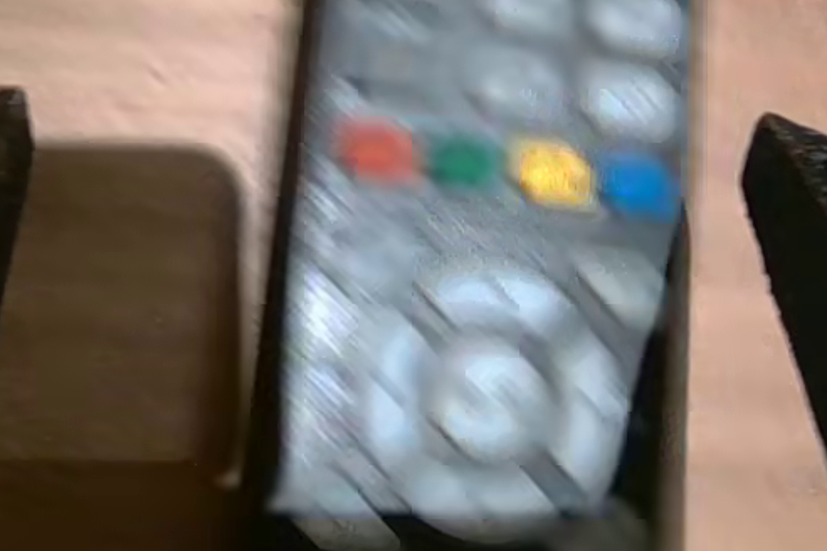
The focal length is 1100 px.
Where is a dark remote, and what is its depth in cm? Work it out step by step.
Pixel: (464, 469)
Endpoints: (272, 273), (683, 285)
Apparent span = √((683 − 272)² + (285 − 273)²) = 411 px
Real span ≈ 4.6 cm
Distance from the camera = focal length × real span / apparent span = 1100 × 4.6 / 411 = 12.3 cm
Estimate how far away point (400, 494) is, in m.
0.114
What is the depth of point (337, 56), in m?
0.122
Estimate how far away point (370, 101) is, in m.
0.121
